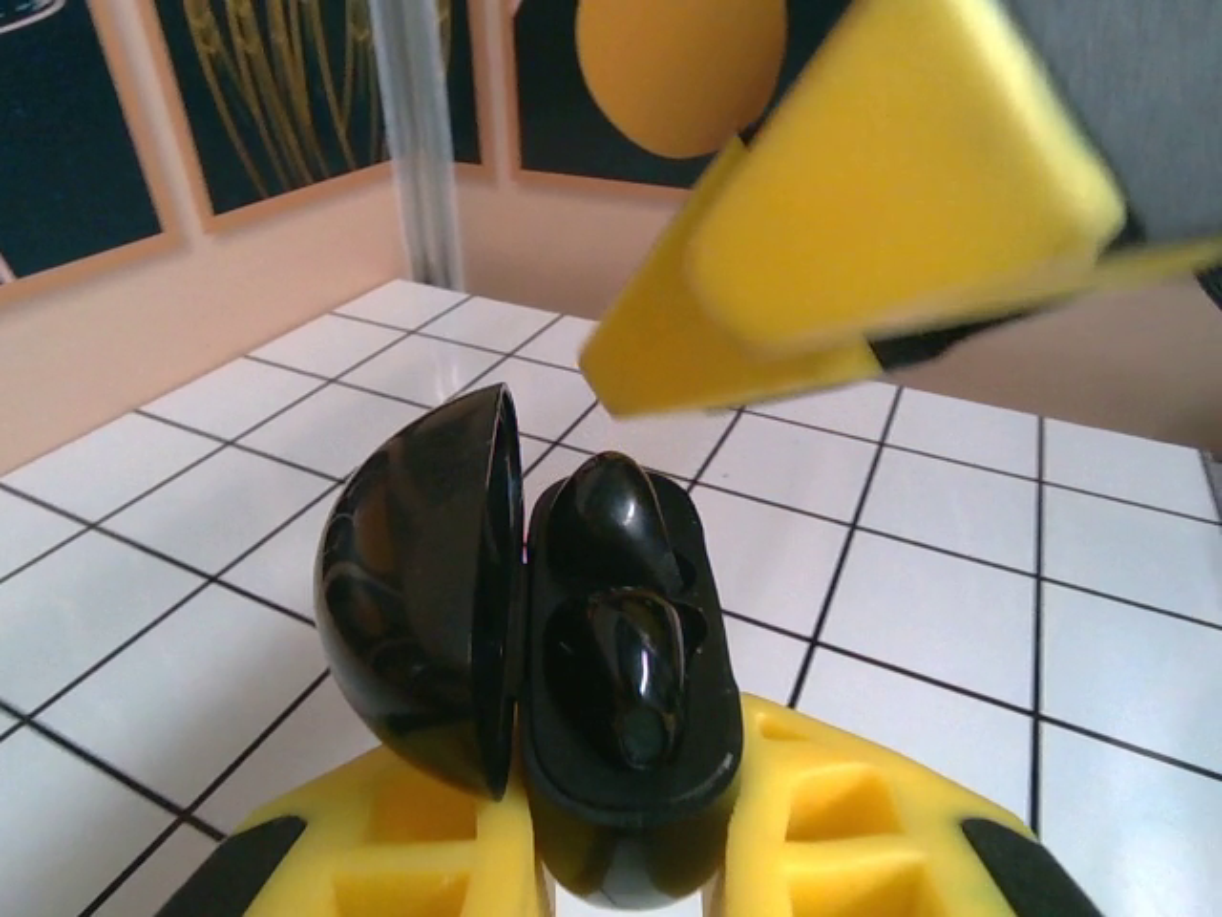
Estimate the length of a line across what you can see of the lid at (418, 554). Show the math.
True size ~ 3.3 cm
Edge pixels: (417, 420), (422, 766)
Size in pixels = sqrt((422 - 417)**2 + (766 - 420)**2) = 346 px
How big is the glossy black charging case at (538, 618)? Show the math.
True size ~ 4.3 cm
Edge pixels: (356, 473), (735, 776)
Size in pixels = sqrt((735 - 356)**2 + (776 - 473)**2) = 485 px
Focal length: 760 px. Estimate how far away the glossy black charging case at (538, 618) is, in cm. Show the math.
Depth = focal length * true size / size in pixels = 760 * 4.3 / 485 = 6.7 cm
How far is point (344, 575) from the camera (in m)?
0.063
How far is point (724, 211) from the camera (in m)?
0.081
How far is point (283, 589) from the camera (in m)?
0.397
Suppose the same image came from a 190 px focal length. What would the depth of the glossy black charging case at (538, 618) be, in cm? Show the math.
Depth = focal length * true size / size in pixels = 190 * 4.3 / 485 = 1.7 cm
